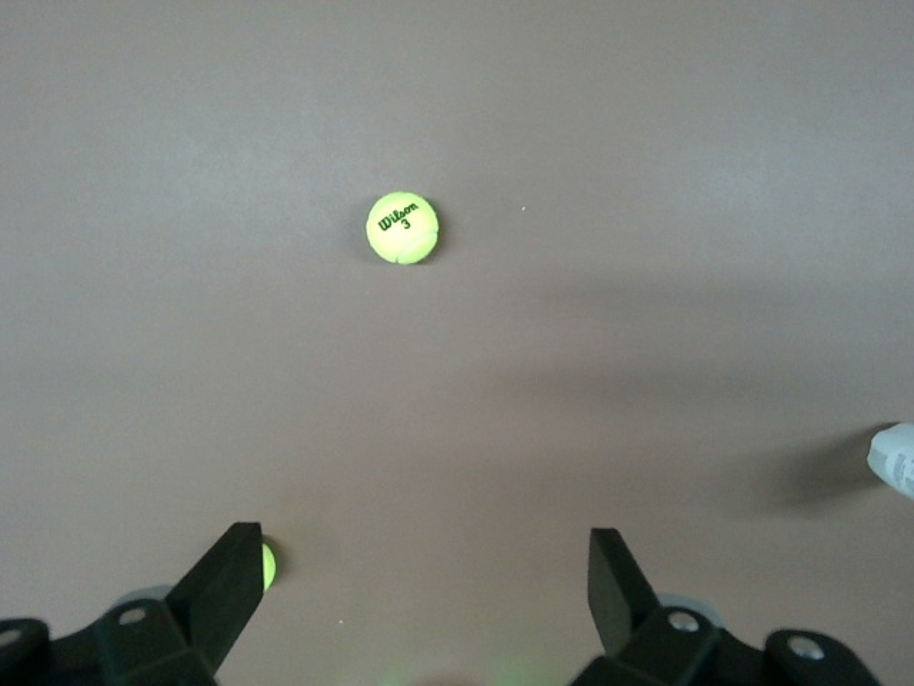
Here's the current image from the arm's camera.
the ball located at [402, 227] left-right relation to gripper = Left
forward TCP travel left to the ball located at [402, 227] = 360 mm
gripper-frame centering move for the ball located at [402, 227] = Left by 45 mm and up by 143 mm
